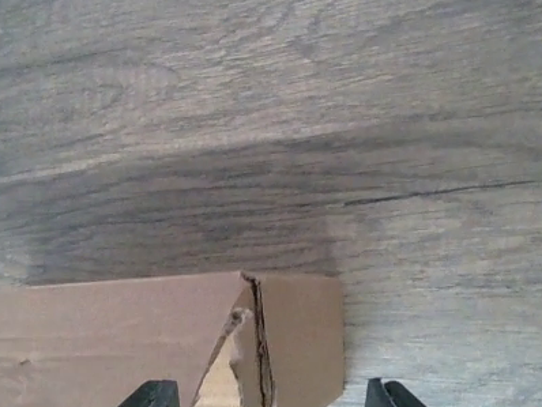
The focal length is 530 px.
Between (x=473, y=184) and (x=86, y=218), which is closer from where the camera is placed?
(x=473, y=184)

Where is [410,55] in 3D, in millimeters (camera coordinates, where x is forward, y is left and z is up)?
(235, -61, 65)

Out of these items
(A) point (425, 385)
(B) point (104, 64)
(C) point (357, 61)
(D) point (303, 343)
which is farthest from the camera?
(B) point (104, 64)

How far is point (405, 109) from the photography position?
0.233 m

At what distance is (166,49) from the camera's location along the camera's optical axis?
28.4 centimetres

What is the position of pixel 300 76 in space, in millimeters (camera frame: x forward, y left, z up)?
(254, -14, 60)

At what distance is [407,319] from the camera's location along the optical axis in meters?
0.223

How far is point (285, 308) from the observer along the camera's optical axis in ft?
0.555

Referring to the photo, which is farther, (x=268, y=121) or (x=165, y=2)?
(x=165, y=2)

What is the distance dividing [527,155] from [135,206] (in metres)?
0.187

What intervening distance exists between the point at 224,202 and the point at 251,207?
1.5 cm

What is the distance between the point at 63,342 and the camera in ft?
0.495

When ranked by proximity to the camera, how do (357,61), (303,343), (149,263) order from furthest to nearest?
(149,263)
(357,61)
(303,343)

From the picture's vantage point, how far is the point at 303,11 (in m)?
0.257

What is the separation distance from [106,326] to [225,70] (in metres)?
0.158

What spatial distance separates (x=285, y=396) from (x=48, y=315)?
0.079m

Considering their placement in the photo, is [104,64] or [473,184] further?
[104,64]

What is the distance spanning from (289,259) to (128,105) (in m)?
0.125

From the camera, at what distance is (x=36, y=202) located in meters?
0.306

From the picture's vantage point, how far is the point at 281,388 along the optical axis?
0.158 meters

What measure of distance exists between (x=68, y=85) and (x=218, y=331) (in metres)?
0.224

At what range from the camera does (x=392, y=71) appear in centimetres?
23.7

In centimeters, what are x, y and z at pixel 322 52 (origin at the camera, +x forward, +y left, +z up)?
(25.1, -2.4, 7.0)
